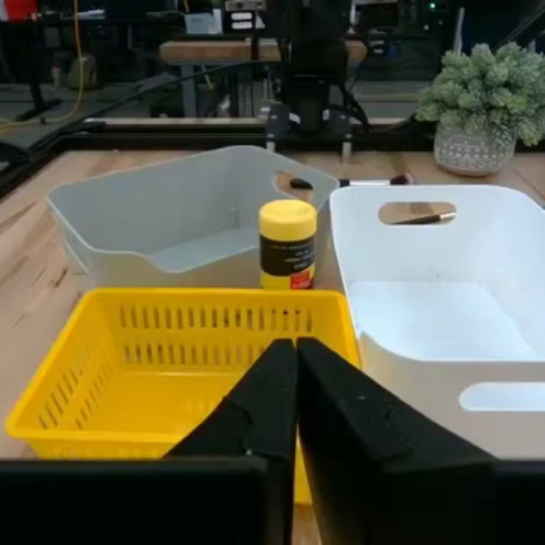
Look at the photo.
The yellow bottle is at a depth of 282 mm.
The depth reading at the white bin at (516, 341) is 330 mm.
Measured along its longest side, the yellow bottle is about 52 mm.
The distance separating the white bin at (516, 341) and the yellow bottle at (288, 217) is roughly 182 mm.
